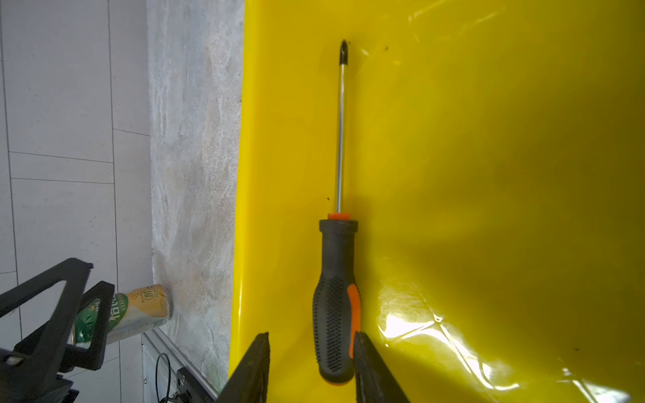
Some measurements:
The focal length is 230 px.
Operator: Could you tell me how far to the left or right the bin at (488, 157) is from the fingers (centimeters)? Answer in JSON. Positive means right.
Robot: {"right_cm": 7.9}
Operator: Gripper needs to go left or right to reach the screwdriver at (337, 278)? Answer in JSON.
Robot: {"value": "right"}
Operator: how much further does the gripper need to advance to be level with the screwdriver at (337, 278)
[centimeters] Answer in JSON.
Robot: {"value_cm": 3.3}
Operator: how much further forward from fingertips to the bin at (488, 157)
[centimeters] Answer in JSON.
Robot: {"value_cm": 4.1}
